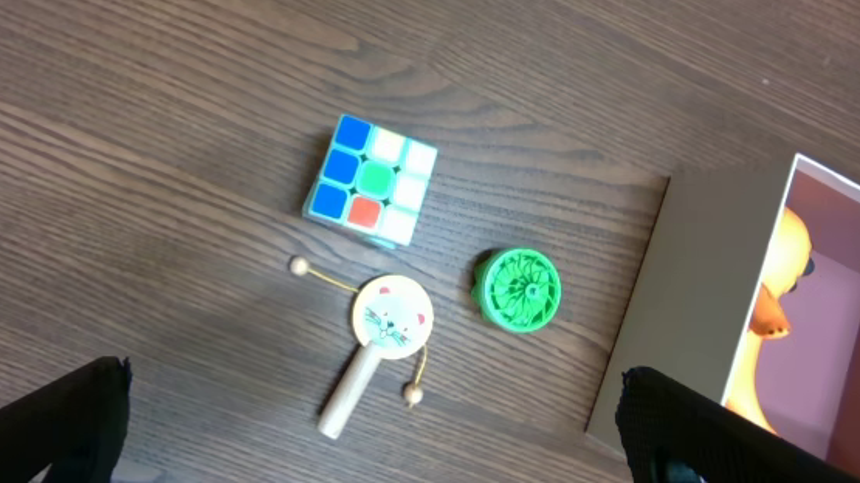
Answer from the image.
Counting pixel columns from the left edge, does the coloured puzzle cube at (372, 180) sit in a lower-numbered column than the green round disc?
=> yes
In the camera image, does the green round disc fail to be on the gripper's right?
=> no
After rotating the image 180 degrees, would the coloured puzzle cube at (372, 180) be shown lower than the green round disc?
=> yes
